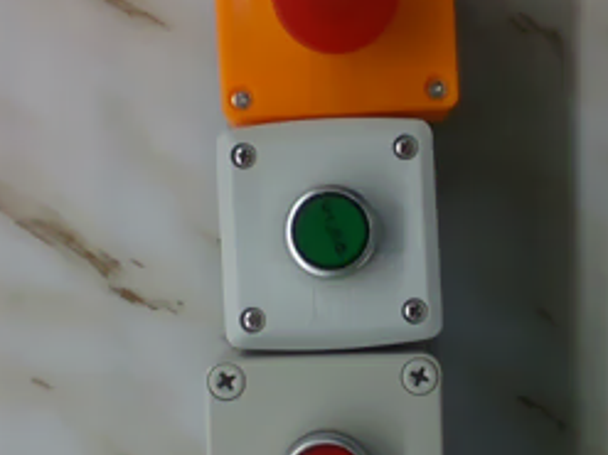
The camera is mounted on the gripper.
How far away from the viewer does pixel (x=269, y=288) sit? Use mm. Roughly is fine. 352
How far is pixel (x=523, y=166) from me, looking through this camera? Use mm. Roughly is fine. 426
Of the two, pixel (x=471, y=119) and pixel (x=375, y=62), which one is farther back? pixel (x=471, y=119)
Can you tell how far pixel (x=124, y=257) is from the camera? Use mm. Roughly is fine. 425
